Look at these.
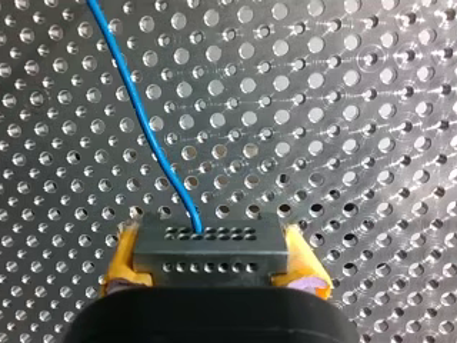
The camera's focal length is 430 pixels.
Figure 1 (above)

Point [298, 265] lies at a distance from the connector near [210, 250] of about 2.6 centimeters.
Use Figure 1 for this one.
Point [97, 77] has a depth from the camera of 27.4 centimeters.
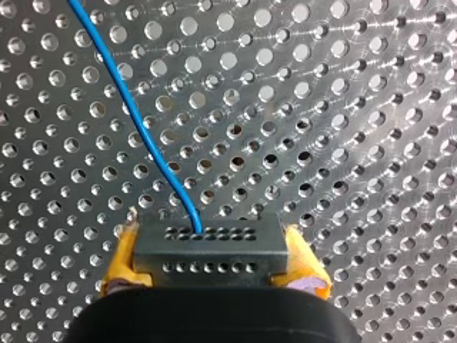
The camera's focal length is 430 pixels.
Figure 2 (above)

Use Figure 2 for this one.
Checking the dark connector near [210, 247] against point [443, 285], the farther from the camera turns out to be point [443, 285].
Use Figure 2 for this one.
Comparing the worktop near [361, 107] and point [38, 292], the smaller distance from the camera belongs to the worktop near [361, 107].
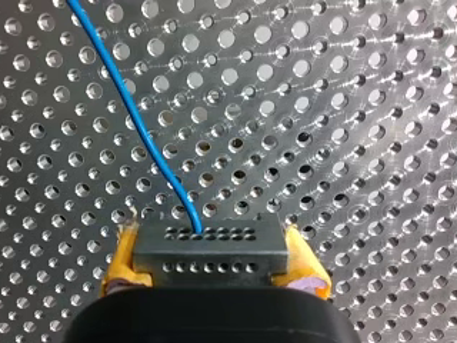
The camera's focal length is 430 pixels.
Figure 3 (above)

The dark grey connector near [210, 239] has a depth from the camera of 13.1 centimeters.
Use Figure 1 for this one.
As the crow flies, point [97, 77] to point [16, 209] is 11.4 centimeters.
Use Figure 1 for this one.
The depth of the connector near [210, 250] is 12.1 centimeters.
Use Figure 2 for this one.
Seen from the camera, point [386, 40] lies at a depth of 23.9 centimeters.
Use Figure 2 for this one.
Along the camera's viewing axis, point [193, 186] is 26.9 centimeters out.
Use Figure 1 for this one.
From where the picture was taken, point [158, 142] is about 27.9 centimeters away.
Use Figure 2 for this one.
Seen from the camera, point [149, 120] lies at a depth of 25.7 centimeters.
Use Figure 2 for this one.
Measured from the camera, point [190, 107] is 25.2 centimeters away.
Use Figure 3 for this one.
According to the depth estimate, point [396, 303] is 28.9 centimeters from the camera.
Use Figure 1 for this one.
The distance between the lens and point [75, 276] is 30.9 centimeters.
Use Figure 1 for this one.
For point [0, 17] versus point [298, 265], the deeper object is point [0, 17].
